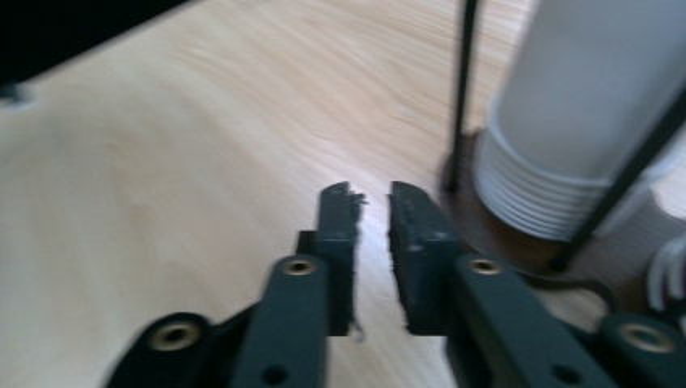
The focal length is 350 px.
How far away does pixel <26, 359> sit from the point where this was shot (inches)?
7.4
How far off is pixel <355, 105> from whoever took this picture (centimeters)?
27.0
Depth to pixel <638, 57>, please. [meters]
0.100
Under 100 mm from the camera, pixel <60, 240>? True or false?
False
